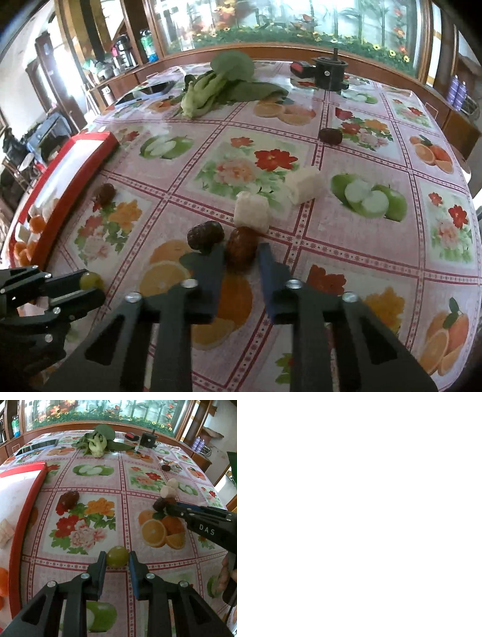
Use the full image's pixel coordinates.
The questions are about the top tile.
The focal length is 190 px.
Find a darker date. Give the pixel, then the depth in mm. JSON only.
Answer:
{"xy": [205, 234], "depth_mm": 125}

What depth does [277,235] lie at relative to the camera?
134 mm

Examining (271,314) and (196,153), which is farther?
(196,153)

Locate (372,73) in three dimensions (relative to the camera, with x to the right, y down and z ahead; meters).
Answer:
(0.751, -0.722, 0.651)

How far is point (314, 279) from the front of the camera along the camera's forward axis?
0.111 m

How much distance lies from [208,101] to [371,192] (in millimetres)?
245

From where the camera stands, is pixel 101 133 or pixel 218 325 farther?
pixel 101 133

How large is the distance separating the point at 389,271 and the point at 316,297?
8.9 centimetres

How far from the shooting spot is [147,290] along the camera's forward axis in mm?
120

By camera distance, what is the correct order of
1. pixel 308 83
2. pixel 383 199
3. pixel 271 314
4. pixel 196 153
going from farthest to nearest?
pixel 308 83 → pixel 196 153 → pixel 383 199 → pixel 271 314

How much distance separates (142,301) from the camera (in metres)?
0.064

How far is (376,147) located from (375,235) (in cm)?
12.5

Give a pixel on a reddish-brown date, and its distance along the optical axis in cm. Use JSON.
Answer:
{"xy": [242, 248], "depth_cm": 11.7}

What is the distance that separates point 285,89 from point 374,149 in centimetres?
19.4

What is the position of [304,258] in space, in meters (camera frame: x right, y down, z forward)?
(0.046, 0.041, 0.121)

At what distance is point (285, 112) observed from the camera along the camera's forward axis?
0.754 feet

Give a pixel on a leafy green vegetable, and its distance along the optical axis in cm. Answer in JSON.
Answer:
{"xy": [217, 85], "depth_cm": 25.1}

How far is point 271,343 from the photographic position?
91mm

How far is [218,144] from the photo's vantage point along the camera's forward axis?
0.662ft

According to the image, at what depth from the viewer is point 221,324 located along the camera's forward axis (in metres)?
0.103
